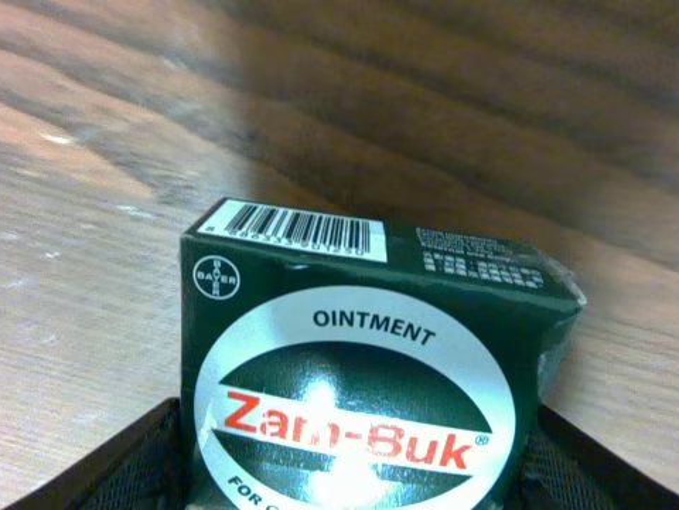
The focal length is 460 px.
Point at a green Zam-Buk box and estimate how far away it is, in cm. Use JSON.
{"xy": [376, 330], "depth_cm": 7.1}
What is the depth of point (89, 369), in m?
0.138
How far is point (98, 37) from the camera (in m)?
0.098
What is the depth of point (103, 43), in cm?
9.8
